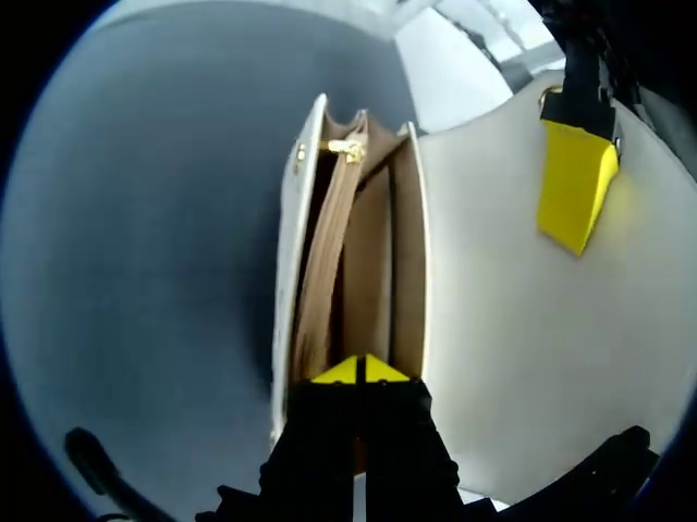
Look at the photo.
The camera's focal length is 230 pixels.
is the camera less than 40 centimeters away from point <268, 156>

Yes.

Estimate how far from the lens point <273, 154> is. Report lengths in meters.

0.190 meters.

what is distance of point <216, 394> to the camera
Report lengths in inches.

5.6 inches.

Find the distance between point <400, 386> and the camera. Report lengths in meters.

0.079 meters.

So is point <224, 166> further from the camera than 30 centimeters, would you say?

No.

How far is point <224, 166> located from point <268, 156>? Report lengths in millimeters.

43 millimeters.

